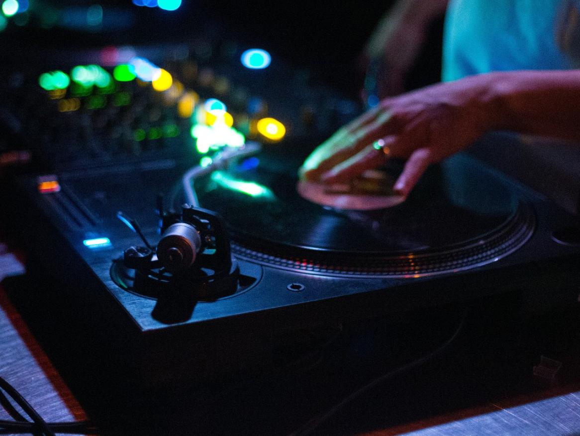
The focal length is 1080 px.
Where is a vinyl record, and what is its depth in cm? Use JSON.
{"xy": [374, 232], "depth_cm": 95.2}
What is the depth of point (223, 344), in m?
0.835
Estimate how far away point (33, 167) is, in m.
1.111
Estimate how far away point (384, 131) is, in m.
1.144
